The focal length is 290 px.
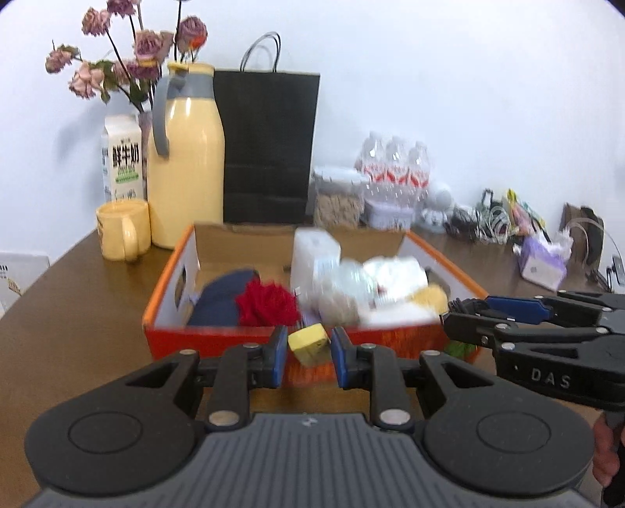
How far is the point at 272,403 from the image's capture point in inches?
8.76

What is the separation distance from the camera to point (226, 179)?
57.6 centimetres

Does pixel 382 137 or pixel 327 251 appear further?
pixel 382 137

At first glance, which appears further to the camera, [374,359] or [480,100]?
[480,100]

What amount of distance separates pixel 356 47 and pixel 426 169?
14.33 inches

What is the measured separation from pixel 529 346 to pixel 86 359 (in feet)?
1.180

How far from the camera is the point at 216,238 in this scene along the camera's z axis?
15.62 inches

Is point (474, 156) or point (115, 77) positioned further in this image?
point (474, 156)

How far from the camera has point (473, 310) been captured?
196 mm

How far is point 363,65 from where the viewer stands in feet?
1.963

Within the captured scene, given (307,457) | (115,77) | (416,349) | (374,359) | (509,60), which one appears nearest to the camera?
(307,457)

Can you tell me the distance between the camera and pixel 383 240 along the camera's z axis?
1.485 ft

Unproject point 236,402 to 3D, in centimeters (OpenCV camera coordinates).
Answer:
(-1.9, 3.6, 6.6)

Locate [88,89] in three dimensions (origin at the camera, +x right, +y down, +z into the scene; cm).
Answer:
(-40.0, -30.8, 33.9)

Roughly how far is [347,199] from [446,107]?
0.422 metres

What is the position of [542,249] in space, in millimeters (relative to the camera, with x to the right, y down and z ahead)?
(514, -25, 499)

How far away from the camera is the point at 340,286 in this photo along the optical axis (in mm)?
275

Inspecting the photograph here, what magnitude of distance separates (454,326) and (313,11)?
0.741 m

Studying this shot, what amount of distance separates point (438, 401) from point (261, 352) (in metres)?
0.064

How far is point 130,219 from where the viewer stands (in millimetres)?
384

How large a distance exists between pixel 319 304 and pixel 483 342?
0.550 feet

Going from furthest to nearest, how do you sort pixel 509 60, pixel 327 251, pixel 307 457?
pixel 509 60, pixel 327 251, pixel 307 457

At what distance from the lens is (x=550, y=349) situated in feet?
0.332
